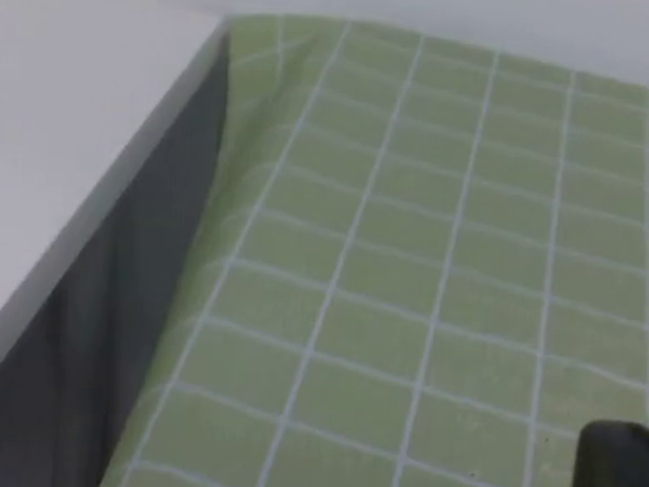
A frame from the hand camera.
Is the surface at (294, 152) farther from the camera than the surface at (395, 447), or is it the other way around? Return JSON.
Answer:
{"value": "surface at (294, 152)"}
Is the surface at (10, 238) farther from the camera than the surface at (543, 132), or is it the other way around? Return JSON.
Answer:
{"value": "surface at (543, 132)"}
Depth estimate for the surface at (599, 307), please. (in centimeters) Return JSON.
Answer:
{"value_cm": 49.8}
